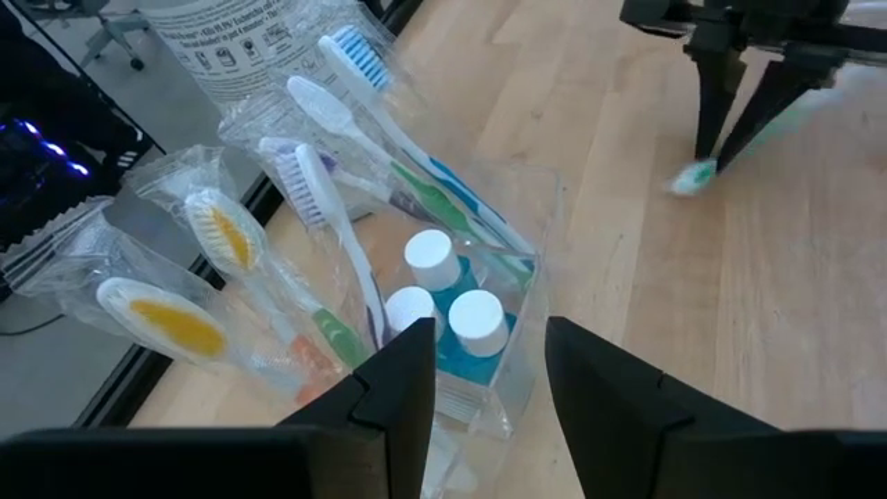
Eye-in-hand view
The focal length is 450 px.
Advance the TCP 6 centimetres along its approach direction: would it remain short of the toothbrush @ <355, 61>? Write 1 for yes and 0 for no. 1
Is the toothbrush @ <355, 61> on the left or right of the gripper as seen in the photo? left
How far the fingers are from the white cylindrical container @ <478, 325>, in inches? 2.7 inches
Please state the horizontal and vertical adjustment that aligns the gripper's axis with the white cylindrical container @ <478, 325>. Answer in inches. 0.1 inches right, 1.3 inches down
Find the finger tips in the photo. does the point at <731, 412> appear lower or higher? lower
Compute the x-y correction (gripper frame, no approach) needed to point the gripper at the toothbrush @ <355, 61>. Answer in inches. 1.8 inches left, 2.6 inches up
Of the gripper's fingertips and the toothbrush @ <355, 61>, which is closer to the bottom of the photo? the gripper's fingertips
